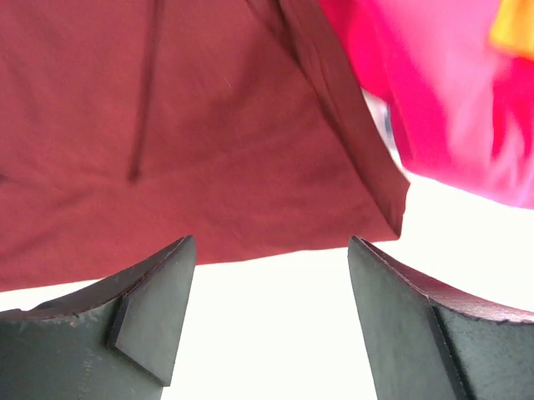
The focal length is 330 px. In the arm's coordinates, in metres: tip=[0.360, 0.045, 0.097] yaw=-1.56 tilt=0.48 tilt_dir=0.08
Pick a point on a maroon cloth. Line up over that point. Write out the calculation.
Maroon cloth: at (162, 121)
Going straight down, the gripper lands at: (277, 182)
Error right in the picture ≈ -0.075 m
Error up in the picture ≈ 0.043 m
Picture right, in the arm's axes = (cos(yaw), sin(yaw)) = (cos(-1.56), sin(-1.56)) = (0.011, -1.000)
Picture up, in the arm's axes = (-sin(yaw), cos(yaw)) = (1.000, 0.011)
Move = error right × picture right + error up × picture up = -0.075 × (0.011, -1.000) + 0.043 × (1.000, 0.011) = (0.042, 0.075) m
New position = tip + move = (0.360, 0.045) + (0.042, 0.075) = (0.402, 0.120) m
Distance to move = √(0.042² + 0.075²) = 0.086 m
Lined up to begin with (within 0.02 m)? 0.086 ≥ 0.02, so no
